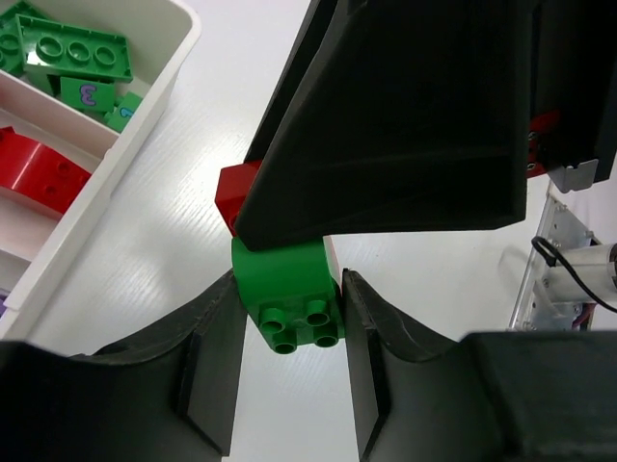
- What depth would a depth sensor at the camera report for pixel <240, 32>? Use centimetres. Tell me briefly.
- I'd estimate 35.6 cm.
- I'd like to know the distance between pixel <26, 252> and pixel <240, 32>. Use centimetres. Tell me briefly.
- It's about 26.0 cm.
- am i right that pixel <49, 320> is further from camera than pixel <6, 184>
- yes
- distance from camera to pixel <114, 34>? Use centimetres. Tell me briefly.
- It's roughly 26.4 cm from the lens.
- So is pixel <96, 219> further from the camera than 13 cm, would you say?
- yes
